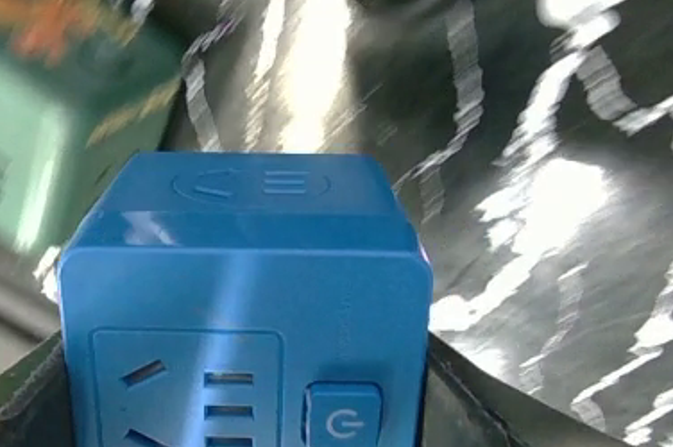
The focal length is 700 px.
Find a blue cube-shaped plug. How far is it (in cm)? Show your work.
Location: (244, 294)
Endpoints: (65, 345), (425, 352)
Apparent size = √((425 - 65)² + (352 - 345)²) = 360 px
Physical size ≈ 5.6 cm
Depth = focal length × physical size / apparent size = 700 × 5.6 / 360 = 10.9 cm
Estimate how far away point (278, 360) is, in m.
0.109
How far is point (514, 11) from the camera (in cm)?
16.6
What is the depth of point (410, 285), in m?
0.103
